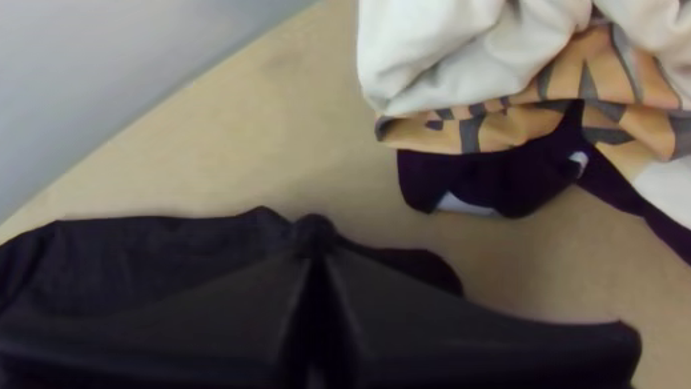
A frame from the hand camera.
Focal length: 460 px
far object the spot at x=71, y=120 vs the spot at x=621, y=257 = spot at x=71, y=120
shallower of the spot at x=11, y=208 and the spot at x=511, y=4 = spot at x=511, y=4
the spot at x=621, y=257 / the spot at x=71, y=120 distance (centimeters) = 49
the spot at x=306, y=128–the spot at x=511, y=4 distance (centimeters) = 20
